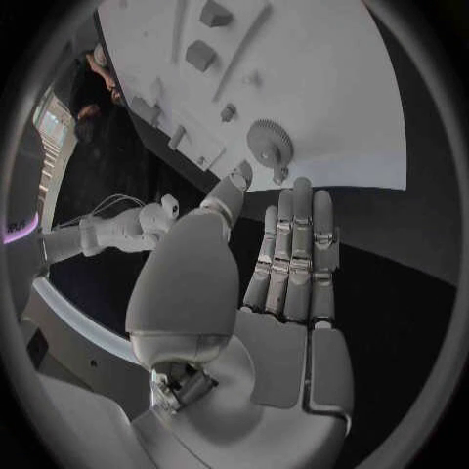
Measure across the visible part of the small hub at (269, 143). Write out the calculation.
Actual size: about 5.8 cm
Endpoints: (252, 124), (288, 165)
Size in the image = sqrt((288 - 252)^2 + (165 - 124)^2) = 55 px
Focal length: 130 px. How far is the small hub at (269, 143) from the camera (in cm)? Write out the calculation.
Distance = focal length * actual size / size in the image = 130 * 5.8 / 55 = 13.7 cm
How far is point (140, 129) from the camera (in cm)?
36.8
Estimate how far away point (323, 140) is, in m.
0.10
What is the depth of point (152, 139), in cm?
38.4
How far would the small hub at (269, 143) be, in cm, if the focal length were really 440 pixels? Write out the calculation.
Distance = focal length * actual size / size in the image = 440 * 5.8 / 55 = 46.4 cm
